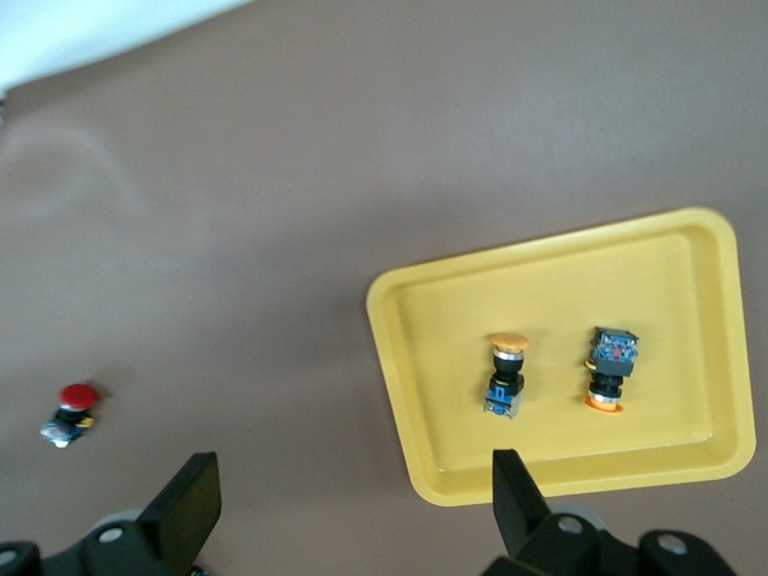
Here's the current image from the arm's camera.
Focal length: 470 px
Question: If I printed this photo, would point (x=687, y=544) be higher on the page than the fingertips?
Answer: no

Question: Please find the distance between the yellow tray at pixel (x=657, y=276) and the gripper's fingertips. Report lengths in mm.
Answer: 391mm

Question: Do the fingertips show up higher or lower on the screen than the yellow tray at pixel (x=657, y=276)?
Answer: lower

